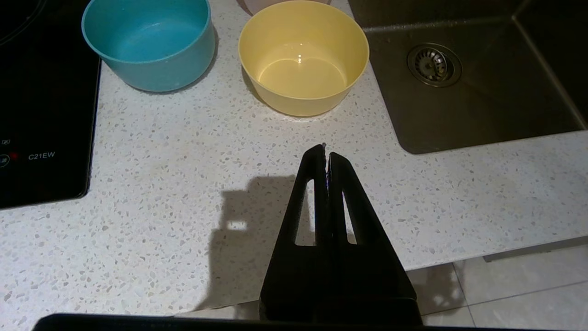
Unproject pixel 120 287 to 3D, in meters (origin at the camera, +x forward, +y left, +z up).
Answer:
(0.238, 0.140, -0.095)

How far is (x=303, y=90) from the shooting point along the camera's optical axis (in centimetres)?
31.8

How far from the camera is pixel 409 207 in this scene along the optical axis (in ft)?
0.896

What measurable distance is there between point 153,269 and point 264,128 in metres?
0.161

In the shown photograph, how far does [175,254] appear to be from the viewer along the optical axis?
0.819 feet

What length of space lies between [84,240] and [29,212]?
0.058 metres

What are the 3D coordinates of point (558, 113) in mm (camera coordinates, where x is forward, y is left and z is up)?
(335, -298, 63)

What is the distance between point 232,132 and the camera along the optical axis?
11.73 inches

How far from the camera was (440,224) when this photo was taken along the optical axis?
26.7 centimetres

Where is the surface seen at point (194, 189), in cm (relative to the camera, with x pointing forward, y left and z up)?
(27.3, 9.2, -1.8)

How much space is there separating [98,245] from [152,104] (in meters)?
0.144

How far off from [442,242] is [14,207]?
375 millimetres

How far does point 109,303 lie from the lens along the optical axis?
233mm

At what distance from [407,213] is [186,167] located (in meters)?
0.209

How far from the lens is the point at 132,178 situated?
275 mm

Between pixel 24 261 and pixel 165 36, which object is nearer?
pixel 24 261

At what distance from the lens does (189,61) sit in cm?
28.2

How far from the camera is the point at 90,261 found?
245 mm

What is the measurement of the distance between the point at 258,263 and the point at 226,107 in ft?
0.520
